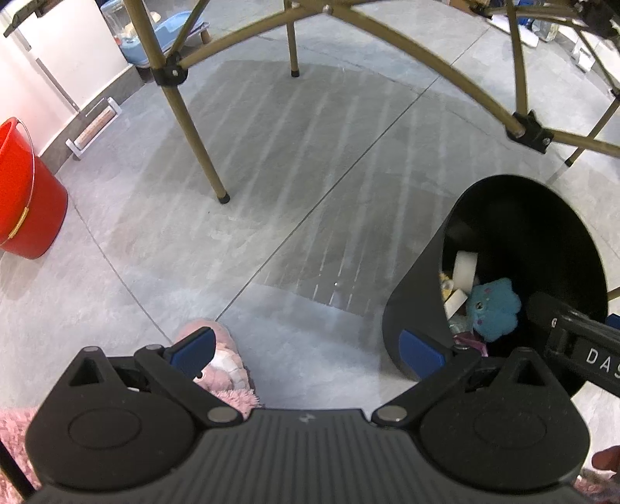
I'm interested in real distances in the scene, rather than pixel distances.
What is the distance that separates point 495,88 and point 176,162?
951 mm

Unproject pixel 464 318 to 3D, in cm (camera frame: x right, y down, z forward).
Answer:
(22.5, 8.6, 36.8)

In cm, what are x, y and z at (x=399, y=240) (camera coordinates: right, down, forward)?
(16.3, -3.4, 50.1)

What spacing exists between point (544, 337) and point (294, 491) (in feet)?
1.249

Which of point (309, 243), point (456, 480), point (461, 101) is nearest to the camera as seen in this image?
point (456, 480)

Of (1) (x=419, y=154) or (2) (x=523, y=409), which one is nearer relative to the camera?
(2) (x=523, y=409)

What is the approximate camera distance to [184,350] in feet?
0.345

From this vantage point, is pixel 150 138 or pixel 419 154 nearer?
pixel 419 154

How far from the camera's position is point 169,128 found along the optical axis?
2.102 ft

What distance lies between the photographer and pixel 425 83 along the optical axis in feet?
2.139

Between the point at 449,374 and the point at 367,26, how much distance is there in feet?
0.742

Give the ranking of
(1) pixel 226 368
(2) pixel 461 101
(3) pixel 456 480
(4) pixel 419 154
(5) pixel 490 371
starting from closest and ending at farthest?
(3) pixel 456 480, (5) pixel 490 371, (1) pixel 226 368, (4) pixel 419 154, (2) pixel 461 101

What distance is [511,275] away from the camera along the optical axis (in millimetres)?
350

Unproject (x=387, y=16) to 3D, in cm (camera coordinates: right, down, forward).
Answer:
(31.8, -98.2, 82.7)

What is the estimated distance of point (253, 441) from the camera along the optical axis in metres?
0.050

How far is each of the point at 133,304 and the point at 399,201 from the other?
1.822 feet

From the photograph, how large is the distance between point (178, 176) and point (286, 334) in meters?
0.417

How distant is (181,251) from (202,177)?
6.72 inches

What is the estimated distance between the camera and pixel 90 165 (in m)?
0.633

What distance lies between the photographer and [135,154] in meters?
0.622

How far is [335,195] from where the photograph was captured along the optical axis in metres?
0.538

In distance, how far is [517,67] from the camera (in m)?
0.198

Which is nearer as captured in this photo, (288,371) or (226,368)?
(226,368)
